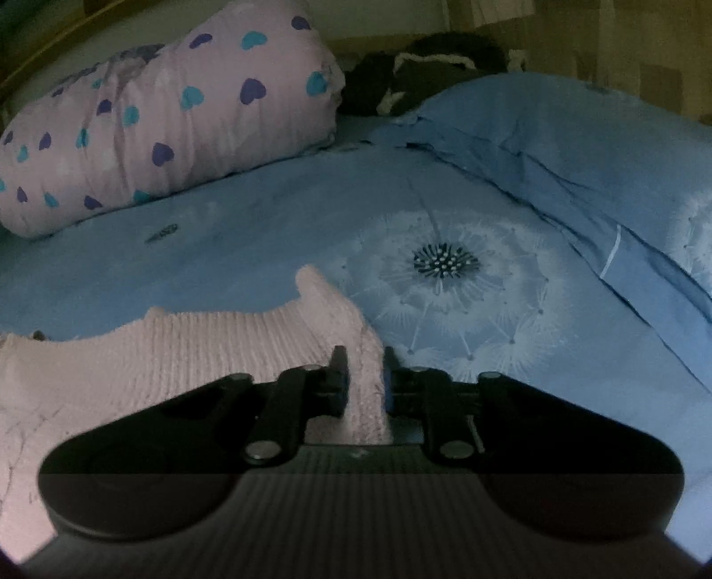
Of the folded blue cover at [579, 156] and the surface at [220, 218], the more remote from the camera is the surface at [220, 218].
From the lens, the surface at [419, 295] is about 215 mm away.
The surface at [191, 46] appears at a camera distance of 414 mm.
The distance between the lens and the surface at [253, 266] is 277 mm.
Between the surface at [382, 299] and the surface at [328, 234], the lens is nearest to the surface at [382, 299].
